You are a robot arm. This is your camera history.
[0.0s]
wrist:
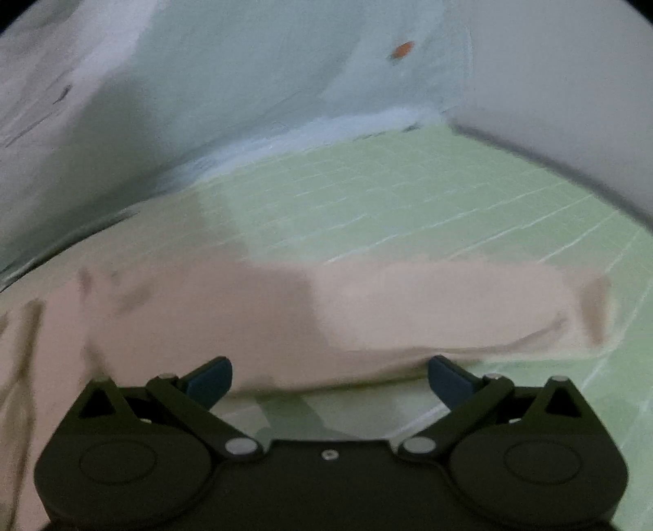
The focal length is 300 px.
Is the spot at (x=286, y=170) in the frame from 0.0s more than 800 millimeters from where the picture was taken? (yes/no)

No.

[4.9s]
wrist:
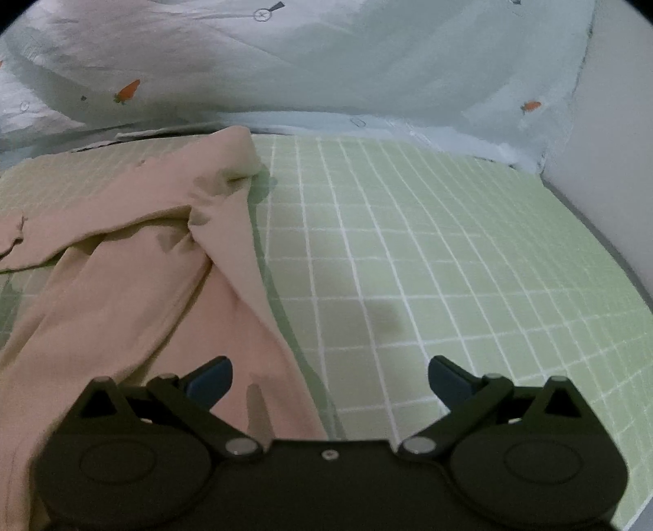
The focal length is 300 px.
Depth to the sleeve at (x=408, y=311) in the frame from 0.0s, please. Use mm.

174 millimeters.

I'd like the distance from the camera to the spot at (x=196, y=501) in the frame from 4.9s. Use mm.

37 millimeters.

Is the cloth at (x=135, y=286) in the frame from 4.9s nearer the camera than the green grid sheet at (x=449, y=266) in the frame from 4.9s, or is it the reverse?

The cloth.

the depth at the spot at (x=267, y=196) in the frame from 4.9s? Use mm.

331 millimeters.

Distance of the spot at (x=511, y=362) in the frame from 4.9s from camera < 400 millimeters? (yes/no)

Yes.

